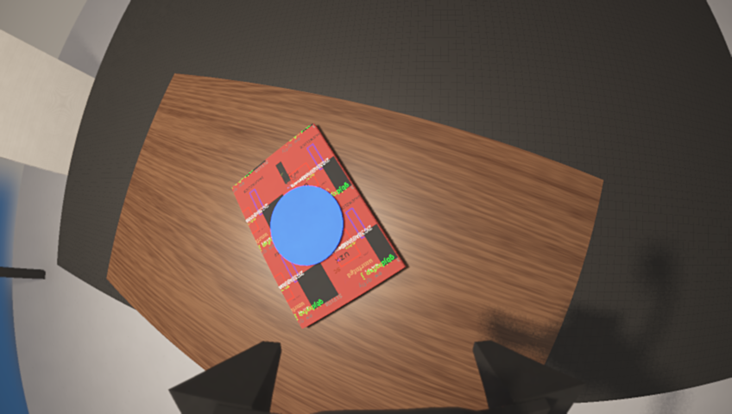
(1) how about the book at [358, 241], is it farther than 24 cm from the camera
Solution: Yes.
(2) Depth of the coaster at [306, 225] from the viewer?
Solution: Around 34.9 cm.
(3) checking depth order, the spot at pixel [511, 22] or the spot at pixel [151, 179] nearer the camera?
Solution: The spot at pixel [511, 22].
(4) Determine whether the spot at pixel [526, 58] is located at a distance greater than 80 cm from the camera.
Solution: No.
